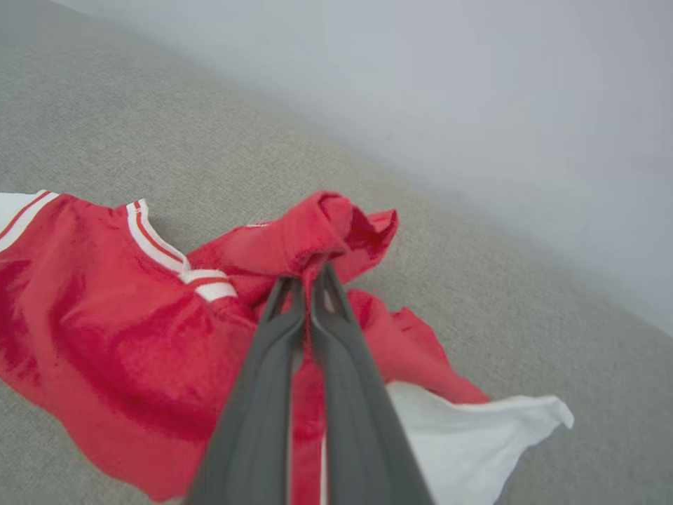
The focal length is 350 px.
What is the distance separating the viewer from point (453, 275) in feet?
1.015

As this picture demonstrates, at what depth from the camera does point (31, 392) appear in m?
0.169

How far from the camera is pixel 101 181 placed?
10.62 inches

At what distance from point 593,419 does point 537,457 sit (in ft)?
0.213

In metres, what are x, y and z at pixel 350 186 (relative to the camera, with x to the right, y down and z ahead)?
(0.013, -0.065, 0.341)

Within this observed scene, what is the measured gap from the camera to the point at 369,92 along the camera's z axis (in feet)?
1.533

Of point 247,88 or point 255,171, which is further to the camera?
point 247,88

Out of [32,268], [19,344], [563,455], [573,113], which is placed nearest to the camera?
[19,344]

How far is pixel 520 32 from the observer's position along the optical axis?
1.148 feet

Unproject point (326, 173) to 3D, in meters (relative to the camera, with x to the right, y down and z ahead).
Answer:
(-0.011, -0.080, 0.345)

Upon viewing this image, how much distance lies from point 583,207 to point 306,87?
40.4 centimetres

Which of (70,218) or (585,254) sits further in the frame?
(585,254)

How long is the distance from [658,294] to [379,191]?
41.2 cm

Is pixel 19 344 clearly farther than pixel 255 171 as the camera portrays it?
No

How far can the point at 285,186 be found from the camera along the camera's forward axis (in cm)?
31.6

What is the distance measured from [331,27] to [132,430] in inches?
18.59

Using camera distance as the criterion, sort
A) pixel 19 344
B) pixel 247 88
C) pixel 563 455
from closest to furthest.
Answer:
pixel 19 344
pixel 563 455
pixel 247 88

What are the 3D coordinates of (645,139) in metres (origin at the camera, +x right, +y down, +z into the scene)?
(0.314, -0.115, 0.363)

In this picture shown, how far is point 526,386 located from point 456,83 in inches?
13.08

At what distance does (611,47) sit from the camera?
1.067 feet

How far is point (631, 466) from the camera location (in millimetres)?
256

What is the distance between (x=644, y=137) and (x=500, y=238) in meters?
0.180

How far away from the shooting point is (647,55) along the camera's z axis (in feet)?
1.040
